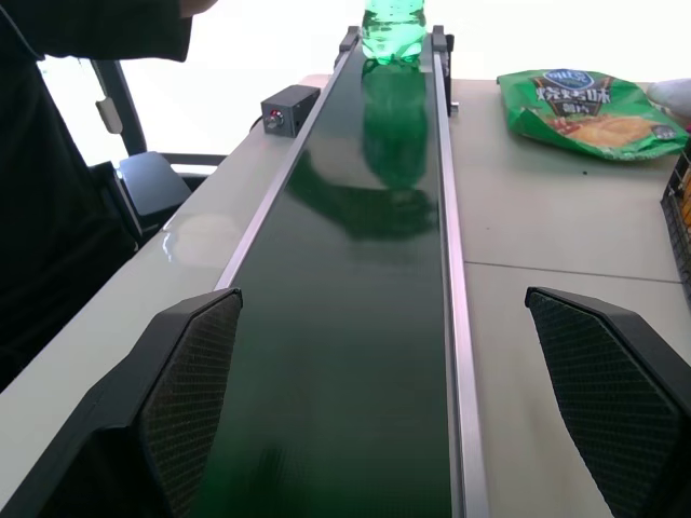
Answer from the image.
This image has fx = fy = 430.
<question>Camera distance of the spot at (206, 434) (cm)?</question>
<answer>Roughly 7.6 cm</answer>
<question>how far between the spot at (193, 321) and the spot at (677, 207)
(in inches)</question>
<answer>Roughly 12.6 in</answer>
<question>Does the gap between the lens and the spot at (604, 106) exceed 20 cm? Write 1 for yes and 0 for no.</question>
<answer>1</answer>
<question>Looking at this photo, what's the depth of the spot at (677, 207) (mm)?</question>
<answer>Roughly 277 mm</answer>
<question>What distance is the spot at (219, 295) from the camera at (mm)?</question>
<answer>Roughly 93 mm</answer>
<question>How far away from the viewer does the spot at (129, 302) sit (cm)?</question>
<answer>Roughly 26.1 cm</answer>
